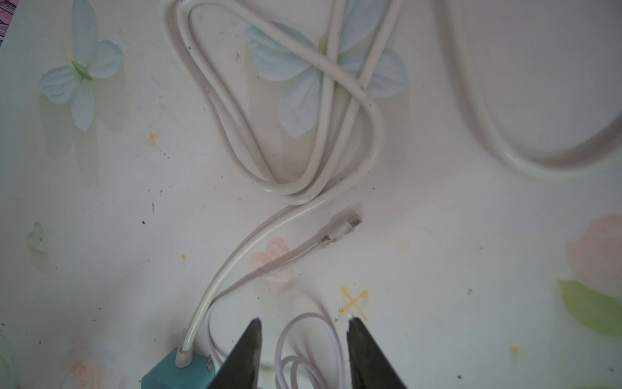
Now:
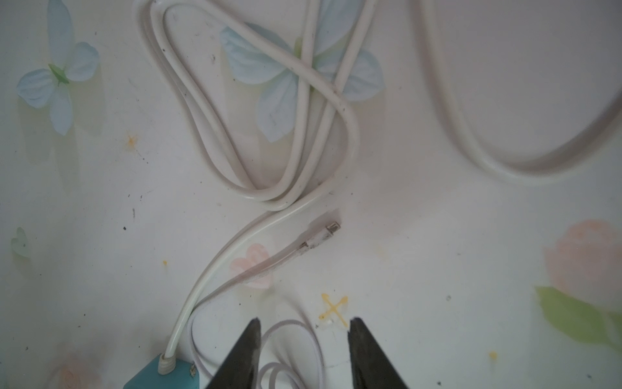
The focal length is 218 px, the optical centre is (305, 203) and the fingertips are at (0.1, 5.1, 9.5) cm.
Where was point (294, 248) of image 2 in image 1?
[316, 241]
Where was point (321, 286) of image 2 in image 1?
[341, 279]
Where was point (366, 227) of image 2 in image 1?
[388, 220]
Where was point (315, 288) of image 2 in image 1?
[335, 281]
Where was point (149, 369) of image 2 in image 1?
[166, 362]
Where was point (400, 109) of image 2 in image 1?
[424, 105]
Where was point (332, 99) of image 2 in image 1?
[358, 94]
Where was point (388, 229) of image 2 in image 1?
[410, 222]
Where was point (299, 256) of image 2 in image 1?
[321, 249]
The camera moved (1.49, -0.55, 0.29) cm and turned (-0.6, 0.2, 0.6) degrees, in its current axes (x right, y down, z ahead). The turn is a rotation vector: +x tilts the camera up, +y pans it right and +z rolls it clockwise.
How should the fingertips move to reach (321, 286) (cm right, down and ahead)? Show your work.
Match in image 1: (341, 279)
Lens distortion: small
With the camera's turn undone = (341, 279) rotated by (0.6, -0.2, -0.6) degrees = (341, 276)
Disparity in x = 341 - 321 = 20 px
Pixels from centre = 341 - 305 = 36 px
Depth = (focal length * move right - pixels from centre * move ahead) / disparity = (218 * 1.49 - 36 * 0.29) / 20 = (324.82 - 10.44) / 20 = 314.38 / 20 = 15.7 cm
Right of the camera: about 1.2 cm
Down from the camera: about 5.6 cm
From the fingertips = (right, down, depth) - fingertips = (1.2, 5.6, 15.7) - (0.1, 5.1, 9.5) = (1.1, 0.5, 6.2) cm
Between the fingers? no
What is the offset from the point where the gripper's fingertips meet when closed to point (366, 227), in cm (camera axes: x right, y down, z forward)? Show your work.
Match in image 1: (388, 220)
Lens distortion: small
With the camera's turn undone = (388, 220) rotated by (0.6, -0.2, -0.6) degrees = (387, 217)
Disparity in x = 387 - 366 = 21 px
Pixels from centre = 387 - 305 = 82 px
Depth = (focal length * move right - pixels from centre * move ahead) / disparity = (218 * 1.49 - 82 * 0.29) / 21 = (324.82 - 23.78) / 21 = 301.04 / 21 = 14.3 cm
Right of the camera = (x - centre x) * depth / focal length = (366 - 305) * 14.3 / 218 = 4.0 cm
Down from the camera = (y - centre y) * depth / focal length = (227 - 203) * 14.3 / 218 = 1.6 cm
From the fingertips = (right, down, depth) - fingertips = (4.0, 1.6, 14.3) - (0.1, 5.1, 9.5) = (3.9, -3.5, 4.8) cm
Between the fingers? no
